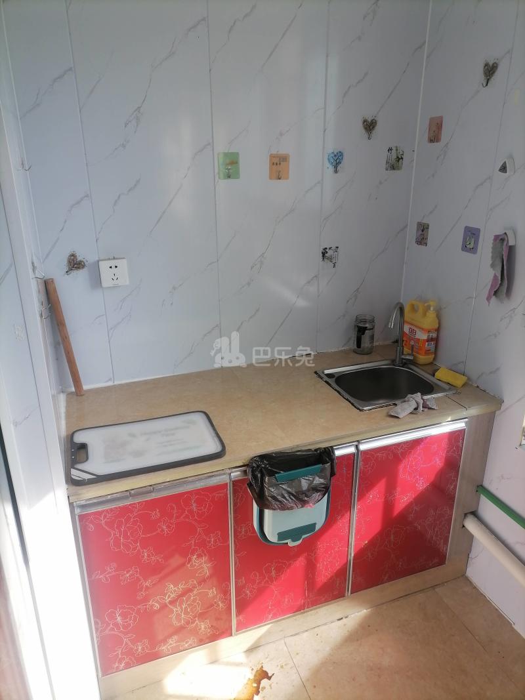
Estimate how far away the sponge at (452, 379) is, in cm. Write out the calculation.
Opposite edges: (435, 371), (465, 384)
True size ≈ 11.4 cm
Size in pixels = √((465 - 435)² + (384 - 371)²) = 33 px
Focal length ≈ 550 px
Distance = focal length · true size / size in pixels = 550 · 11.4 / 33 = 190.0 cm
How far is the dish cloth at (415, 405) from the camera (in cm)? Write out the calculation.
Opposite edges: (388, 411), (434, 399)
True size ≈ 15.1 cm
Size in pixels = √((434 - 388)² + (411 - 399)²) = 48 px
Distance = focal length · true size / size in pixels = 550 · 15.1 / 48 = 173.0 cm
